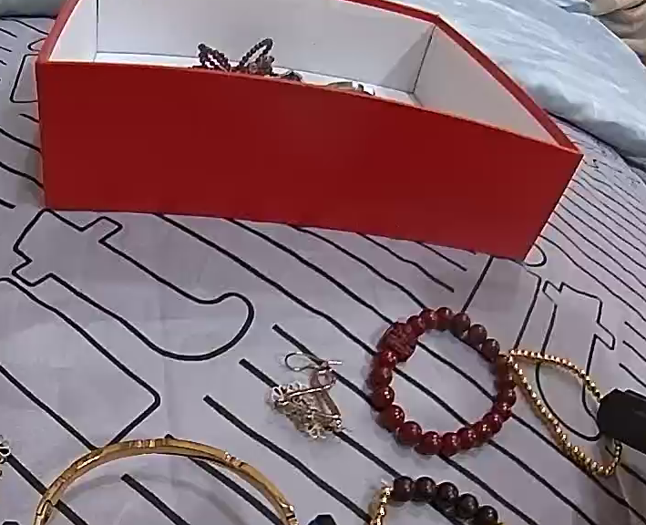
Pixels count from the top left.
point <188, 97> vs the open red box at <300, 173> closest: point <188, 97>
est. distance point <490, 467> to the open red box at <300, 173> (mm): 129
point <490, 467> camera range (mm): 181
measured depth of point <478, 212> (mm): 251
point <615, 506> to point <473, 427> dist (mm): 75
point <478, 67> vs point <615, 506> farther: point <478, 67>
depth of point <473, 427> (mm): 185
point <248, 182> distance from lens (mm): 220
